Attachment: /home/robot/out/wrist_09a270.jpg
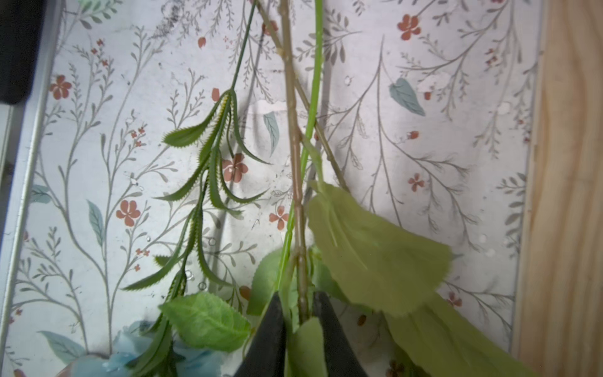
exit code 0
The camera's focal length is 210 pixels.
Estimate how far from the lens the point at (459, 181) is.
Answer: From where the picture was taken, the point at (459, 181) is about 6.3 in away.
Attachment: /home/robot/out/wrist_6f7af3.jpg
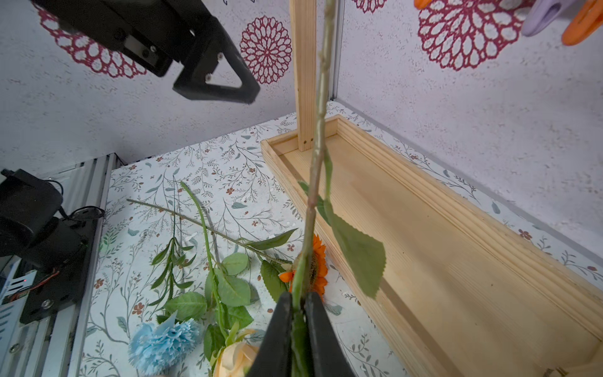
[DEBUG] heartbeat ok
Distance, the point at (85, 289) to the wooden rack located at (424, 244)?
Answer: The estimated distance from the wooden rack located at (424, 244) to the point at (85, 289) is 22.1 in.
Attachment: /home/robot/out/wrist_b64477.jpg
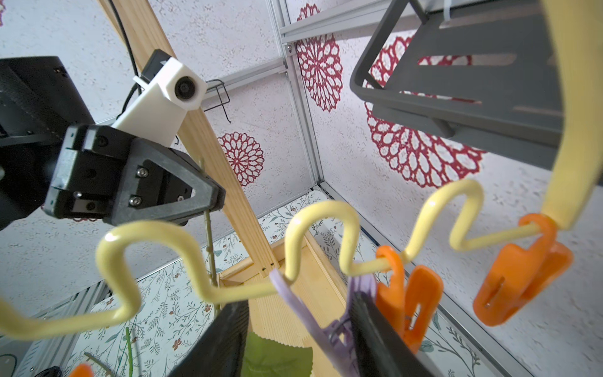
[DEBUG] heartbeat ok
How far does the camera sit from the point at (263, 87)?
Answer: The estimated depth of the point at (263, 87) from the camera is 23.1 in.
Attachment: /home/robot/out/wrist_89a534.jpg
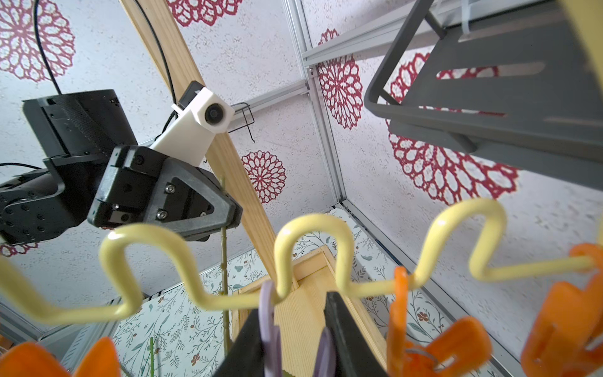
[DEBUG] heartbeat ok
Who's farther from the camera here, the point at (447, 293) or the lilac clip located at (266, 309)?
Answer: Of the point at (447, 293) and the lilac clip located at (266, 309), the more remote from the camera is the point at (447, 293).
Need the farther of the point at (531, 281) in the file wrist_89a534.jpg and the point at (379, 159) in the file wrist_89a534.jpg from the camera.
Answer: Of the pair the point at (531, 281) in the file wrist_89a534.jpg and the point at (379, 159) in the file wrist_89a534.jpg, the one farther out is the point at (379, 159) in the file wrist_89a534.jpg.
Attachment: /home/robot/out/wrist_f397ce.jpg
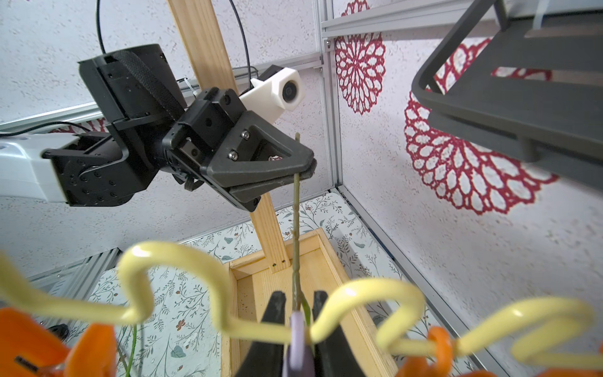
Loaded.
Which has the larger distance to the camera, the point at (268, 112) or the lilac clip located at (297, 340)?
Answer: Seen from the camera, of the point at (268, 112) and the lilac clip located at (297, 340) the further one is the point at (268, 112).
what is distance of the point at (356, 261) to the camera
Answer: The range from the camera to the point at (356, 261) is 18.8 in.
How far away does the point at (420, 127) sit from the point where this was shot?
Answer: The distance from the camera to the point at (420, 127) is 13.7 in.
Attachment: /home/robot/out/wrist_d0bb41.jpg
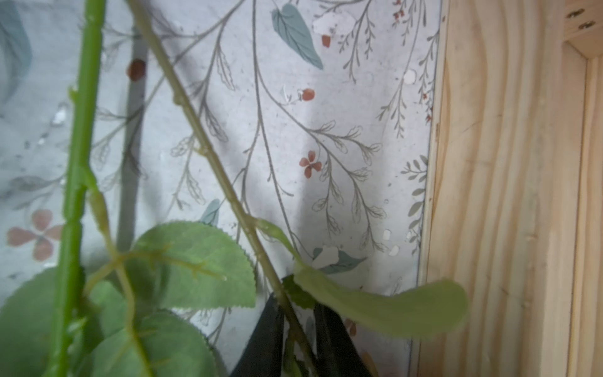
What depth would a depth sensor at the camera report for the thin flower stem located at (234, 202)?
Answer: The thin flower stem located at (234, 202) sits 3.8 in from the camera.
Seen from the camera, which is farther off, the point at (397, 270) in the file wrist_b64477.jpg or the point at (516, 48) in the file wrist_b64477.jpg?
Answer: Between the point at (397, 270) in the file wrist_b64477.jpg and the point at (516, 48) in the file wrist_b64477.jpg, the more distant from the lens is the point at (516, 48) in the file wrist_b64477.jpg.
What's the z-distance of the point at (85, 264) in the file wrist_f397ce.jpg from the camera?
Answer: Along the camera's viewing axis, the point at (85, 264) in the file wrist_f397ce.jpg is 24.5 in out.
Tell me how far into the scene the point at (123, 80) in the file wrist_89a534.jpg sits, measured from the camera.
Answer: In camera coordinates, the point at (123, 80) in the file wrist_89a534.jpg has a depth of 19.4 in.
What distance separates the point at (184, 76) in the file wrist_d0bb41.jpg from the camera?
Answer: The point at (184, 76) in the file wrist_d0bb41.jpg has a depth from the camera of 3.4 in.
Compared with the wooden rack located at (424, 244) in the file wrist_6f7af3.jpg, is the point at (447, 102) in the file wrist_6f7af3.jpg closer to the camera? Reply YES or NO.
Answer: NO
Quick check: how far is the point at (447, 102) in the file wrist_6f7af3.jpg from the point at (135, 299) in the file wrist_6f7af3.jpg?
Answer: The actual distance between the point at (447, 102) in the file wrist_6f7af3.jpg and the point at (135, 299) in the file wrist_6f7af3.jpg is close to 27.9 in.
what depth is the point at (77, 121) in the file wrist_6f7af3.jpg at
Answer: The camera is separated from the point at (77, 121) in the file wrist_6f7af3.jpg by 20.7 in.
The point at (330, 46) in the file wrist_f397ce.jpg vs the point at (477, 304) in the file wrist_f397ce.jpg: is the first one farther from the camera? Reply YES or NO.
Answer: YES
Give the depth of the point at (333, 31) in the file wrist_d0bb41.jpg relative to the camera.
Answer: Seen from the camera, the point at (333, 31) in the file wrist_d0bb41.jpg lies at a depth of 4.5 in.
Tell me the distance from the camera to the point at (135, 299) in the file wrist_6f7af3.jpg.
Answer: The estimated depth of the point at (135, 299) in the file wrist_6f7af3.jpg from the camera is 12.7 in.
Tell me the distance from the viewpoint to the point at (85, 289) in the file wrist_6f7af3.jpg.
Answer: Measured from the camera, the point at (85, 289) in the file wrist_6f7af3.jpg is 13.2 in away.
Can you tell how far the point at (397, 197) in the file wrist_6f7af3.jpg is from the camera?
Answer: In camera coordinates, the point at (397, 197) in the file wrist_6f7af3.jpg has a depth of 17.1 in.
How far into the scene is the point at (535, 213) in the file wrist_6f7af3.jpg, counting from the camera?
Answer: The depth at the point at (535, 213) in the file wrist_6f7af3.jpg is 16.4 in.
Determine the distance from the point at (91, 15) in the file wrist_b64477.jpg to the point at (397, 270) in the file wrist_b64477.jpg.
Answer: The point at (91, 15) in the file wrist_b64477.jpg and the point at (397, 270) in the file wrist_b64477.jpg sit about 25.7 in from each other.
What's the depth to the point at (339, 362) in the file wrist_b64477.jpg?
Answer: In camera coordinates, the point at (339, 362) in the file wrist_b64477.jpg has a depth of 3.5 in.
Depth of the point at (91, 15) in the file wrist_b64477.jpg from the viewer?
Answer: The point at (91, 15) in the file wrist_b64477.jpg has a depth from the camera of 16.3 in.
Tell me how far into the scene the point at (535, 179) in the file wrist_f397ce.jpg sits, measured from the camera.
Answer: The z-distance from the camera to the point at (535, 179) in the file wrist_f397ce.jpg is 8.8 in.
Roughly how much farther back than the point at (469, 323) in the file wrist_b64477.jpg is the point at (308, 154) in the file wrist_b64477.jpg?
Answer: The extra depth of the point at (308, 154) in the file wrist_b64477.jpg over the point at (469, 323) in the file wrist_b64477.jpg is 14.7 in.
